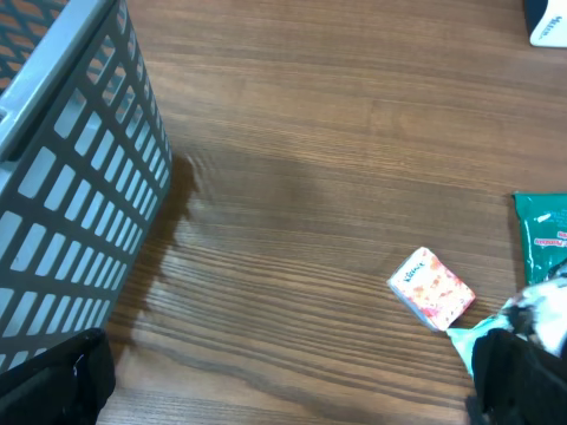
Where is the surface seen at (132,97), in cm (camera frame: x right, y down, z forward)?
(-10.6, -8.1, 27.4)

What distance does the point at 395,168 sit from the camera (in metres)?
0.459

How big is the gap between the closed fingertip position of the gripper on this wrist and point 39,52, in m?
0.157

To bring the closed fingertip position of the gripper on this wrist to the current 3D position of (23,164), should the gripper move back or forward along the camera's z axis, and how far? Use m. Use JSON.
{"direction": "forward", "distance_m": 0.073}

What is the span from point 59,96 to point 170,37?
1.293 ft

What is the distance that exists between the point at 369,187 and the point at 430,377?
0.217 meters

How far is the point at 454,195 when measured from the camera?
449 mm

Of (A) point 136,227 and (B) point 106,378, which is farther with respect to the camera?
(A) point 136,227

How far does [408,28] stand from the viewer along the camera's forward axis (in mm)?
523

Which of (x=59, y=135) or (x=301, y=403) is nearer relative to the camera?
(x=59, y=135)

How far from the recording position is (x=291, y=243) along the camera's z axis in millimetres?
432

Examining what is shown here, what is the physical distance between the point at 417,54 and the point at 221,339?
438 mm

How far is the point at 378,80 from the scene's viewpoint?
1.632 feet

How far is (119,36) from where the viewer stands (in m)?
0.229

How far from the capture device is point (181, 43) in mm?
515

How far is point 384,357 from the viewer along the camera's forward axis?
39.6 centimetres

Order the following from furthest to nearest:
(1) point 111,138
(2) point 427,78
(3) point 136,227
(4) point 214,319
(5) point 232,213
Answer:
(2) point 427,78 > (5) point 232,213 > (4) point 214,319 > (3) point 136,227 > (1) point 111,138

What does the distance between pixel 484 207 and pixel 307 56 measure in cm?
29.6

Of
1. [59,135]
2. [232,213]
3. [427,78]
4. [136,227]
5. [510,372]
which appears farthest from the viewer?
[427,78]

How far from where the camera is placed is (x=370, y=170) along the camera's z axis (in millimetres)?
459

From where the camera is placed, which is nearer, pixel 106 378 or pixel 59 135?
pixel 106 378

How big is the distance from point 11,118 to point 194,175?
0.995 ft

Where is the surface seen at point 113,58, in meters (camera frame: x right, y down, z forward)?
(-0.099, -0.090, 0.227)

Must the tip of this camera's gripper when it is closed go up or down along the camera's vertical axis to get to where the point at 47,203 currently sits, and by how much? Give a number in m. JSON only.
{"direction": "up", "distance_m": 0.039}

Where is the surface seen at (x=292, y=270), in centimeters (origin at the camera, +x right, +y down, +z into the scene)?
(1.0, 6.4, 42.3)

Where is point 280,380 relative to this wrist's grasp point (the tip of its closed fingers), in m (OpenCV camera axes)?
(-0.006, 0.138, 0.295)

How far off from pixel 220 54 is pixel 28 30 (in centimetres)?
21.4
